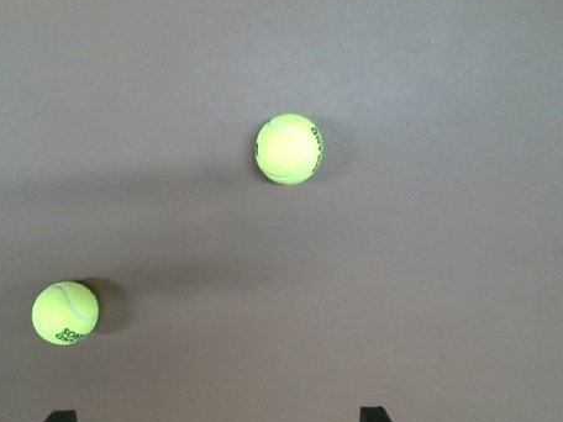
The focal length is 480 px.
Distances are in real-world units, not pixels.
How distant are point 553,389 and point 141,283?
50.2 cm

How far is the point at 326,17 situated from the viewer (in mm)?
490

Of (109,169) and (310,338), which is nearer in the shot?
(109,169)

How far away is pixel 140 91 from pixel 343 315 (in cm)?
33.1

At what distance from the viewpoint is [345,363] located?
558 millimetres

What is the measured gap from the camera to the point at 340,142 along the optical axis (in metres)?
0.512

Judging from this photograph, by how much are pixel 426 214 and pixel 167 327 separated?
1.045 feet

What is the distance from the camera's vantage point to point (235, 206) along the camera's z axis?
0.520 m

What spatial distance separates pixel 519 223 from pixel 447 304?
4.56 inches

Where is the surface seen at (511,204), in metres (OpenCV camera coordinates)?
(0.247, -0.007, 0.530)

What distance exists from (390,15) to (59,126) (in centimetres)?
35.8

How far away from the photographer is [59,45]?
485 millimetres

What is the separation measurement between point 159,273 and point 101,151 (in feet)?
0.484

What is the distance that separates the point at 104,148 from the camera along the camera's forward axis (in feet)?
1.654

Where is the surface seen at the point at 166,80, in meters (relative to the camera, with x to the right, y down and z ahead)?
(-0.119, -0.134, 0.495)

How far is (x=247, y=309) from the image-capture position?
1.777ft

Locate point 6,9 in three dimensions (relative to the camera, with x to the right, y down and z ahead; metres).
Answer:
(-0.278, -0.205, 0.477)

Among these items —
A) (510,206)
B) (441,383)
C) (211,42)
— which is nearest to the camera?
(211,42)

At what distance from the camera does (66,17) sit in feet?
1.576

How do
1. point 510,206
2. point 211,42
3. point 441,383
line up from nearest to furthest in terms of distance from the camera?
point 211,42 → point 510,206 → point 441,383

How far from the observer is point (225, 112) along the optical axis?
503mm

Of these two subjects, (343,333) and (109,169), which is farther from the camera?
(343,333)
